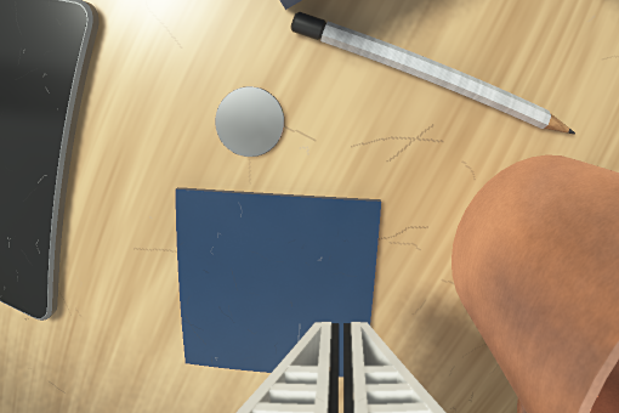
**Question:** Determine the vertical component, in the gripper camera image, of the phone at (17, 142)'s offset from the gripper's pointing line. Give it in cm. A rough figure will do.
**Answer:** The end-effector-frame vertical offset from the gripper line to the phone at (17, 142) comes out to 4 cm up.

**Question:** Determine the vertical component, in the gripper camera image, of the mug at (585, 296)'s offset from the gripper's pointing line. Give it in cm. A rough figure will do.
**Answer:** The end-effector-frame vertical offset from the gripper line to the mug at (585, 296) comes out to 2 cm up.

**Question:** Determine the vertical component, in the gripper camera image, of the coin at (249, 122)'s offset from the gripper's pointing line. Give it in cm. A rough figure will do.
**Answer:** The end-effector-frame vertical offset from the gripper line to the coin at (249, 122) comes out to 5 cm up.

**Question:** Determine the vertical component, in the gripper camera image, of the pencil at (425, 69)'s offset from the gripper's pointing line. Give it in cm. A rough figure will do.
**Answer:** The end-effector-frame vertical offset from the gripper line to the pencil at (425, 69) comes out to 6 cm up.

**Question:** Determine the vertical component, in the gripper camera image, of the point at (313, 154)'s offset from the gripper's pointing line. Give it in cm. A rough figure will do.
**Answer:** The end-effector-frame vertical offset from the gripper line to the point at (313, 154) comes out to 3 cm up.

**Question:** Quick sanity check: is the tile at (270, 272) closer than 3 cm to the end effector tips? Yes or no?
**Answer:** No

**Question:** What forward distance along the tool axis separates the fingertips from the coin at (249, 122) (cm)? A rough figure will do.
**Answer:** Depth-wise, along the approach, the coin at (249, 122) lies in front of the fingers by 7 cm.

